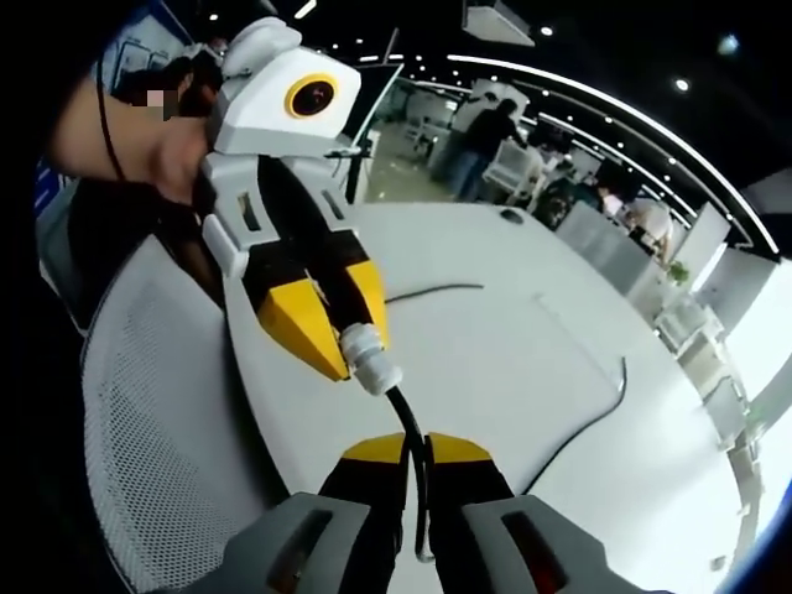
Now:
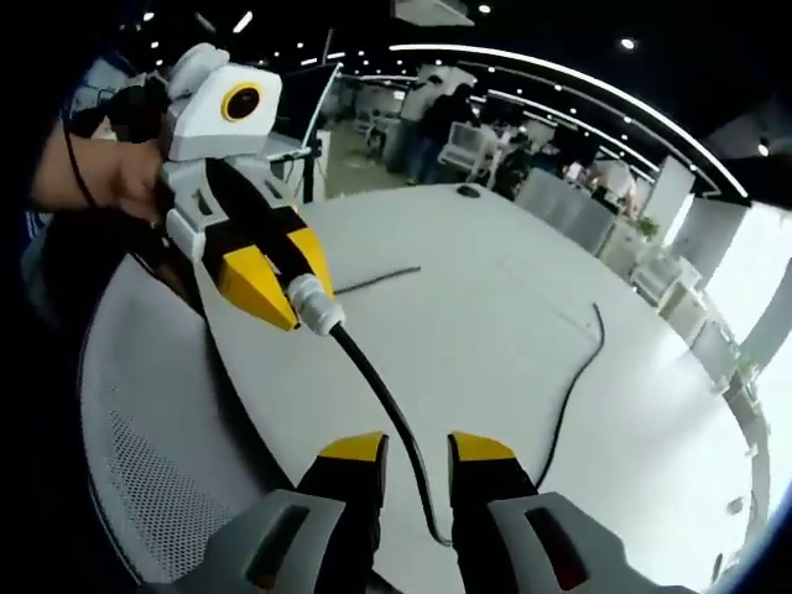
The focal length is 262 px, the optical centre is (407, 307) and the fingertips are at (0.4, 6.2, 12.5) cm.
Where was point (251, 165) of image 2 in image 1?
[310, 169]
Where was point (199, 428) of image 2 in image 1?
[205, 431]
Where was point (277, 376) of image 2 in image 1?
[294, 390]
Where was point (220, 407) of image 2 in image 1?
[229, 413]
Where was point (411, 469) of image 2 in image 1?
[415, 478]
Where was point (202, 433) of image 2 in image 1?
[206, 437]
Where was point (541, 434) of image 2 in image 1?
[533, 460]
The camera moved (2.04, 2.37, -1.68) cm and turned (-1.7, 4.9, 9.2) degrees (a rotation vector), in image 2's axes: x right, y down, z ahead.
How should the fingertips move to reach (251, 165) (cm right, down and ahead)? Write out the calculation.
Same point in image 1: (310, 169)
Lens distortion: too large to triangulate
Estimated depth ~ 13.4 cm
Right of the camera ~ -10.5 cm
Down from the camera ~ -9.6 cm
Offset = (right, down, depth) - fingertips = (-10.5, -9.6, 13.4) - (0.4, 6.2, 12.5) = (-10.9, -15.8, 0.9) cm
Would the fingertips close on that exact spot? no
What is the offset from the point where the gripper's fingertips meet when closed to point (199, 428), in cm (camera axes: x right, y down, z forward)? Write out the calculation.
Same point in image 1: (205, 431)
Lens distortion: too large to triangulate
Estimated depth ~ 19.0 cm
Right of the camera ~ -22.2 cm
Down from the camera ~ 13.0 cm
Offset = (right, down, depth) - fingertips = (-22.2, 13.0, 19.0) - (0.4, 6.2, 12.5) = (-22.6, 6.8, 6.5) cm
Would the fingertips close on that exact spot? no
